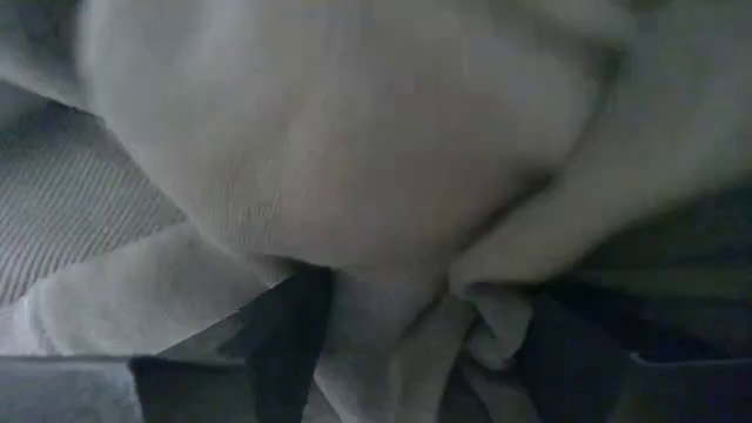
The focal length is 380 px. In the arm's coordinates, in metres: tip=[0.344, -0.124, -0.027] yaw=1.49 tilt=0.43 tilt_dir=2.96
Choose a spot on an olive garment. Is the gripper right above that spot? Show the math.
Olive garment: at (404, 335)
Where the gripper would land: (414, 281)
Error right in the image ≈ -0.004 m
Error up in the image ≈ -0.012 m
Image right, in the arm's axes = (cos(yaw), sin(yaw)) = (cos(1.49), sin(1.49)) = (0.081, 0.997)
Image up, in the arm's axes = (-sin(yaw), cos(yaw)) = (-0.997, 0.081)
Move = error right × image right + error up × image up = -0.004 × (0.081, 0.997) + (-0.012) × (-0.997, 0.081) = (0.012, -0.005) m
New position = tip + move = (0.344, -0.124) + (0.012, -0.005) = (0.356, -0.129) m
Distance to move = √(0.012² + (-0.005)²) = 0.013 m
Lined up (within 0.02 m)? 0.013 < 0.02, so yes
